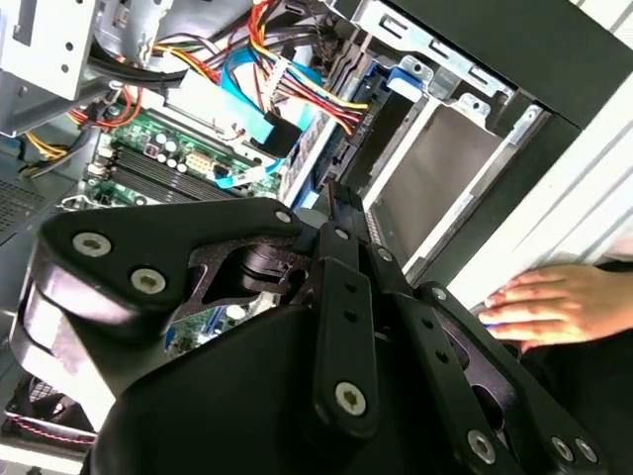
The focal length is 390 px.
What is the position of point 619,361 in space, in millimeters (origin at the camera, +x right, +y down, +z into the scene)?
(468, 194, 594)

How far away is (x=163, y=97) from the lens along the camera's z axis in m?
0.33

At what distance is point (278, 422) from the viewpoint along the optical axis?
6.4 cm

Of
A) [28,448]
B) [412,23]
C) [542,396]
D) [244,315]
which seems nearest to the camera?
[542,396]

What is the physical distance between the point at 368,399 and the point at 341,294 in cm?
2.8

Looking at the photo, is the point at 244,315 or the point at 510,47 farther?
the point at 244,315

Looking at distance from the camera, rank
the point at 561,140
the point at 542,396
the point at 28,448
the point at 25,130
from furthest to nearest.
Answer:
the point at 28,448 > the point at 25,130 > the point at 561,140 > the point at 542,396

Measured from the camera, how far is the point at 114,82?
11.15 inches

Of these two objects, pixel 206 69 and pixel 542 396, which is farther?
pixel 206 69

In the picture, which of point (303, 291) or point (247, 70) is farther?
point (247, 70)

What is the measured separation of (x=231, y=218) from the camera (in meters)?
0.10

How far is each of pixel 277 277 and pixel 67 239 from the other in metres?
0.06

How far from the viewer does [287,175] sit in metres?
0.28

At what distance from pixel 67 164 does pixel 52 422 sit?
0.730ft

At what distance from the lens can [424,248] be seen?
0.22m

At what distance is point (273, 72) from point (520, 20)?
0.11m

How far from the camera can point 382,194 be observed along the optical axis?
1.241 feet

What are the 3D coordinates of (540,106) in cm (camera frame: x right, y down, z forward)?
(10.8, -6.2, 18.5)

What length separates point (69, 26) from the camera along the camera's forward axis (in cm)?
16.6

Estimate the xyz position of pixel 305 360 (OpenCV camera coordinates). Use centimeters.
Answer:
(-0.2, 2.4, 7.6)

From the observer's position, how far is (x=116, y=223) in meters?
0.08

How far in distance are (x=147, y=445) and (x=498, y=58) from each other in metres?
0.19

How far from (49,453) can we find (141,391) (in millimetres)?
344
